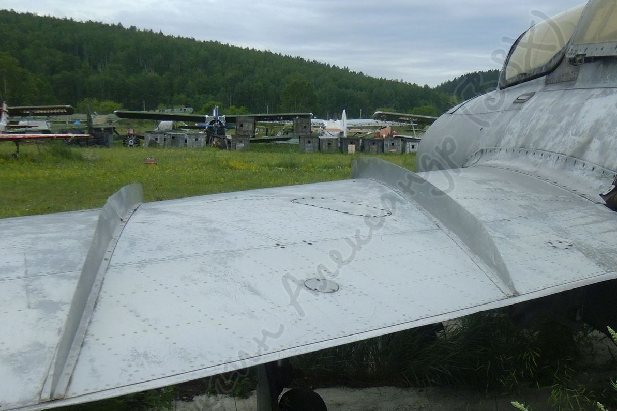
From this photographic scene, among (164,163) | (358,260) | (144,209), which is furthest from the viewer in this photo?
(164,163)

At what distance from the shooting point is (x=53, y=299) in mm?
2031

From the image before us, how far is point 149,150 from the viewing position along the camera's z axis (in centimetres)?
3284

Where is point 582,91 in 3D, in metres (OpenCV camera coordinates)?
(1.88, -0.78, 4.19)

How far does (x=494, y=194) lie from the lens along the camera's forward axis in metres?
3.47

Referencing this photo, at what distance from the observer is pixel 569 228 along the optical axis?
2.91 m

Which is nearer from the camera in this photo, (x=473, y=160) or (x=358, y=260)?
(x=358, y=260)

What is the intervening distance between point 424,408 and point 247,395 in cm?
135

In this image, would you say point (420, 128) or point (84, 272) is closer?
point (84, 272)

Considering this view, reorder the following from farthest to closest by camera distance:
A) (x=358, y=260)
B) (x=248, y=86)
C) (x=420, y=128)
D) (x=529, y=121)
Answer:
1. (x=248, y=86)
2. (x=420, y=128)
3. (x=529, y=121)
4. (x=358, y=260)

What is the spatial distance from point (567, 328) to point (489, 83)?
2802 mm

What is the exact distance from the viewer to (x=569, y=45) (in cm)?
448

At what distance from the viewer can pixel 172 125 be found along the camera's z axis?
5496 cm

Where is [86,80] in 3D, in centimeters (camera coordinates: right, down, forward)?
(-2791, -1569, 8180)

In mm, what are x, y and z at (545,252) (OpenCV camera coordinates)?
(1018, 200, 2610)

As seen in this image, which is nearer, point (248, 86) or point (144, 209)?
point (144, 209)

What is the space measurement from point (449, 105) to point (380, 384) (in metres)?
3.58

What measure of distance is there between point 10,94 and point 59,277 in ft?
195

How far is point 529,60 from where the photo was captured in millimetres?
5296

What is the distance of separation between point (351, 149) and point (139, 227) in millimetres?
33602

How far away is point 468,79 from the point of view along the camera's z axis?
753 cm

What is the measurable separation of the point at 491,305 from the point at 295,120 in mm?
41785

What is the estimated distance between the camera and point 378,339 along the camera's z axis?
5.48 m
